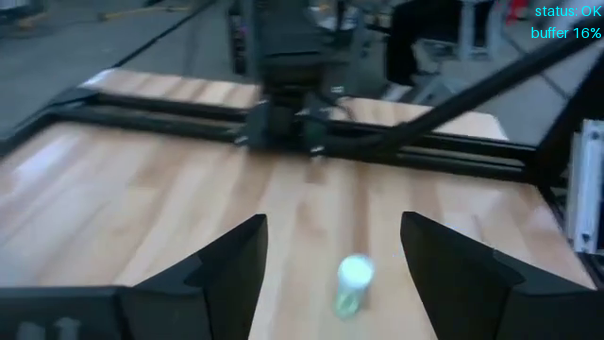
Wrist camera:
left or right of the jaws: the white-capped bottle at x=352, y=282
Right
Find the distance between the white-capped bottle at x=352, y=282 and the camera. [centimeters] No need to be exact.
24 centimetres
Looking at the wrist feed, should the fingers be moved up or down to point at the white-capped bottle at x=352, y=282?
Down
